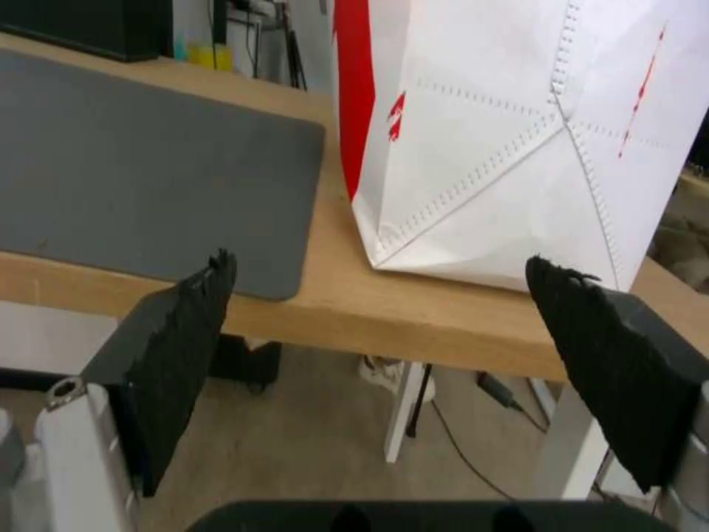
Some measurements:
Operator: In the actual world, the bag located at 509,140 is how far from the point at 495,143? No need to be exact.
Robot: 8 mm
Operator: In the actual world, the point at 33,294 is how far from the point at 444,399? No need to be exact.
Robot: 1311 mm
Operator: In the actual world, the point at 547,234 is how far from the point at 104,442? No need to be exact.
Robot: 239 mm
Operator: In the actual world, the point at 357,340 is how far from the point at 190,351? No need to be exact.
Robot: 123 mm
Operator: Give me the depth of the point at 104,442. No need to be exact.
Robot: 67 mm
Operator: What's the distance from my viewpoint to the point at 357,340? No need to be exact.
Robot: 210 mm
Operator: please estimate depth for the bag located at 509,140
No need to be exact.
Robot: 214 mm
